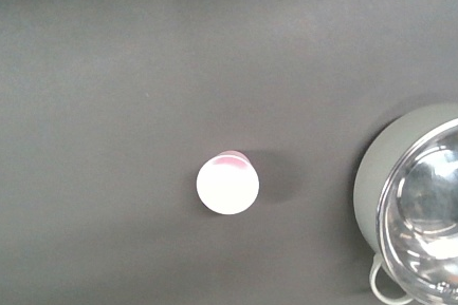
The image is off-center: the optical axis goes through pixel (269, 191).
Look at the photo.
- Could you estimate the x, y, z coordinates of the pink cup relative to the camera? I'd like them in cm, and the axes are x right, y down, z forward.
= (-5.1, -1.2, 50.2)
